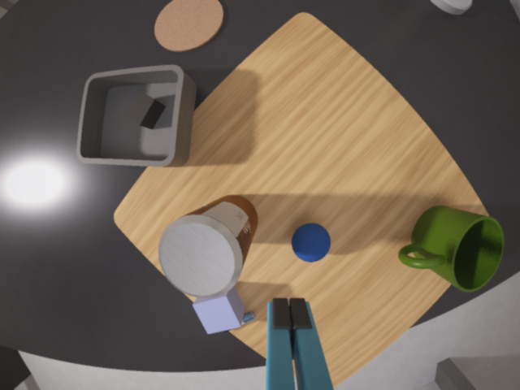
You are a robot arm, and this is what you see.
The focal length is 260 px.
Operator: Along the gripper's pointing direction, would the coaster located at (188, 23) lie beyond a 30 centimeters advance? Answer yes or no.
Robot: No.
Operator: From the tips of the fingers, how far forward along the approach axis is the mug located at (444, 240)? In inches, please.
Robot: Around 3.4 inches.
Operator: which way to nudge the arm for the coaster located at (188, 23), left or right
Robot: Left.
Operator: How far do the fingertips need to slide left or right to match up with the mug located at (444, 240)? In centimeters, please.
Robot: Right by 15.8 centimeters.
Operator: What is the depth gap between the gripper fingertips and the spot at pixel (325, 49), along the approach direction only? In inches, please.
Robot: Around 6.0 inches.
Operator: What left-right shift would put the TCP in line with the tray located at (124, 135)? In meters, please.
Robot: Left by 0.180 meters.
